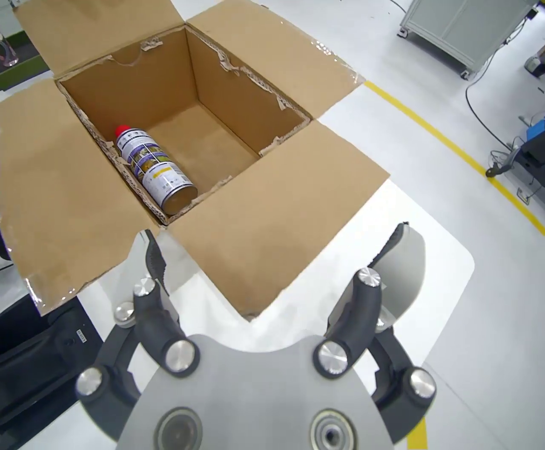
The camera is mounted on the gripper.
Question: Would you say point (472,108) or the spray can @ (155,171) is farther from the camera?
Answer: point (472,108)

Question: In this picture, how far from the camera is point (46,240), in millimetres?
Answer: about 174mm

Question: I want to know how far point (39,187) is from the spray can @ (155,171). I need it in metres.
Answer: about 0.146m

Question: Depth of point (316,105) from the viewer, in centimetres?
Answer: about 27.4cm

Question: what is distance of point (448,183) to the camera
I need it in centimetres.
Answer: about 130.1cm

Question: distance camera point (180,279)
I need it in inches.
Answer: about 13.1in

